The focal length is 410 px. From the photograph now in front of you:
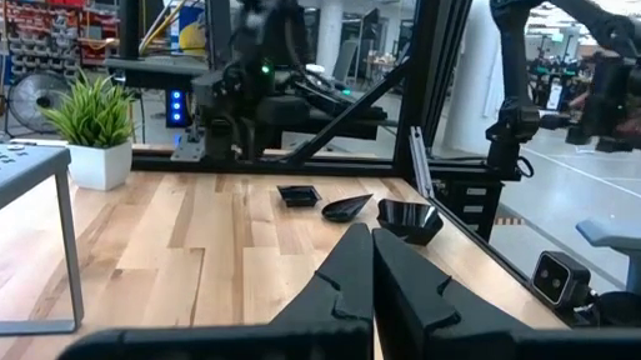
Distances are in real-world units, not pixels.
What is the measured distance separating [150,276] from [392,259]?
1.326 feet

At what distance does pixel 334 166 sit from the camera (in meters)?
0.798

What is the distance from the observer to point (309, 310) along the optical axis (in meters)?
0.063

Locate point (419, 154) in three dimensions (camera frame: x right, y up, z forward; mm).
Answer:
(193, 50, 784)

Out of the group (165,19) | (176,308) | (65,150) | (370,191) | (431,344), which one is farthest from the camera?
(165,19)

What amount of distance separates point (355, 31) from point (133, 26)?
3006 millimetres

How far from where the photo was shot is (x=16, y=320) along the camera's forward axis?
354 mm

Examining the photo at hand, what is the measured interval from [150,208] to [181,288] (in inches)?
8.31

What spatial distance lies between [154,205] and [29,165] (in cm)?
34.1

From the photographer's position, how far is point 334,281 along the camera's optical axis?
7.2 cm

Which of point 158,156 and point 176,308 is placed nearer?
point 176,308

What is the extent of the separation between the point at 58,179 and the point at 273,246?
0.265m

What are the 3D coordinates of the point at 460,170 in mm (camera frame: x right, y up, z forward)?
(298, 20, 847)

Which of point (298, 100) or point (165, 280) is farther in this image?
point (298, 100)

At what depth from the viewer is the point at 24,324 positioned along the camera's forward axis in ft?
1.140

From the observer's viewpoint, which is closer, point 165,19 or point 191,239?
point 191,239

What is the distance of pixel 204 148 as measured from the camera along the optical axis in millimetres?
786

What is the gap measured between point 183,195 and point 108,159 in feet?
0.393

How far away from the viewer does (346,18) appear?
378.8cm

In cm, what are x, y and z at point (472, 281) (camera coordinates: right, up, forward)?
(17.8, -11.9, 46.5)

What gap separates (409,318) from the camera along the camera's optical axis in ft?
0.226

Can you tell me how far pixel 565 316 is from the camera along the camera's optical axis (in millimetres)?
408

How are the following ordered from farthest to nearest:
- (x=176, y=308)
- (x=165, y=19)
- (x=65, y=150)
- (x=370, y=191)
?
1. (x=165, y=19)
2. (x=370, y=191)
3. (x=176, y=308)
4. (x=65, y=150)
